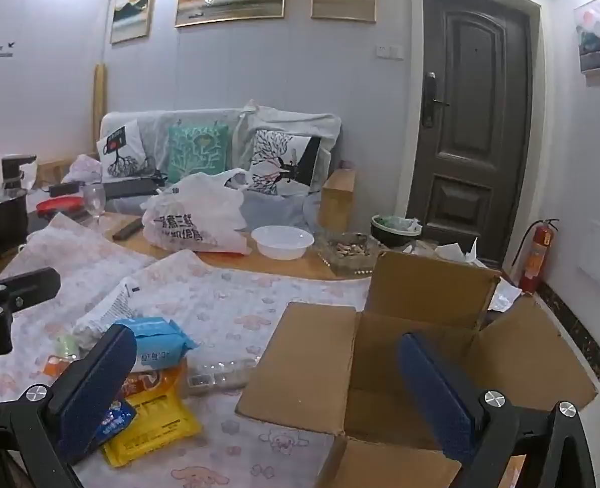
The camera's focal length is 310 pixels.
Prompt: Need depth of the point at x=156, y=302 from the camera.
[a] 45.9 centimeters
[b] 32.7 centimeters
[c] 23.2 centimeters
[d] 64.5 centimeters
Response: a

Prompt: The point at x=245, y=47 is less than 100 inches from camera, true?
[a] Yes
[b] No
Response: a

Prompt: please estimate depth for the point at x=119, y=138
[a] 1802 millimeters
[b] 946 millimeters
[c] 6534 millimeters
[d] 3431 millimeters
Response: a

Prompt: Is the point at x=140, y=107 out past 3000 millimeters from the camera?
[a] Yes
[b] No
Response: b

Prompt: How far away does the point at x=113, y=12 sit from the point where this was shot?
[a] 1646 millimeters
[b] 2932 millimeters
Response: a

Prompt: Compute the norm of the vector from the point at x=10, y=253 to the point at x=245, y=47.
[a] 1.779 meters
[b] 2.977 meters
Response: a

